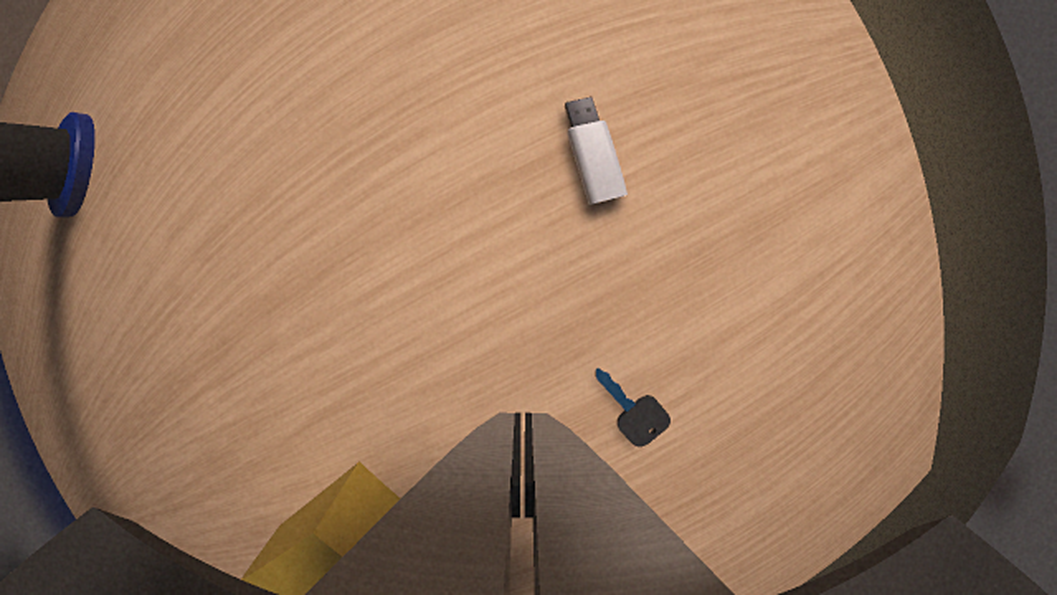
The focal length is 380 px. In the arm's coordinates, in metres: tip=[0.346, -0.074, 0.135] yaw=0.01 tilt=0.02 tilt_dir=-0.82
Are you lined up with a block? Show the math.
Block: pixel (326, 537)
Going straight down, the gripper lands at: (521, 359)
Gap right in the image ≈ -0.084 m
Gap up in the image ≈ -0.067 m
Image right, in the arm's axes = (cos(yaw), sin(yaw)) = (cos(0.01), sin(0.01)) = (1.000, 0.010)
Image up, in the arm's axes = (-sin(yaw), cos(yaw)) = (-0.010, 1.000)
Move = gap right × image right + gap up × image up = -0.084 × (1.000, 0.010) + (-0.067) × (-0.010, 1.000) = (-0.083, -0.068) m
New position = tip + move = (0.346, -0.074) + (-0.083, -0.068) = (0.263, -0.142) m
Length of the move = √((-0.083)² + (-0.068)²) = 0.107 m
Lined up (within 0.02 m)? 0.107 ≥ 0.02, so no
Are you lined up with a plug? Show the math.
Plug: pixel (593, 152)
Going straight down, the gripper lands at: (521, 359)
Gap right in the image ≈ 0.028 m
Gap up in the image ≈ 0.091 m
Image right, in the arm's axes = (cos(yaw), sin(yaw)) = (cos(0.01), sin(0.01)) = (1.000, 0.010)
Image up, in the arm's axes = (-sin(yaw), cos(yaw)) = (-0.010, 1.000)
Move = gap right × image right + gap up × image up = 0.028 × (1.000, 0.010) + 0.091 × (-0.010, 1.000) = (0.027, 0.091) m
New position = tip + move = (0.346, -0.074) + (0.027, 0.091) = (0.373, 0.017) m
Length of the move = √(0.027² + 0.091²) = 0.095 m
Lined up (within 0.02 m)? 0.095 ≥ 0.02, so no
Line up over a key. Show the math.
Key: pixel (636, 414)
Going straight down, the gripper lands at: (521, 359)
Gap right in the image ≈ 0.056 m
Gap up in the image ≈ -0.028 m
Image right, in the arm's axes = (cos(yaw), sin(yaw)) = (cos(0.01), sin(0.01)) = (1.000, 0.010)
Image up, in the arm's axes = (-sin(yaw), cos(yaw)) = (-0.010, 1.000)
Move = gap right × image right + gap up × image up = 0.056 × (1.000, 0.010) + (-0.028) × (-0.010, 1.000) = (0.056, -0.027) m
New position = tip + move = (0.346, -0.074) + (0.056, -0.027) = (0.402, -0.101) m
Length of the move = √(0.056² + (-0.027)²) = 0.062 m
Lined up to begin with (within 0.02 m)? 0.062 ≥ 0.02, so no
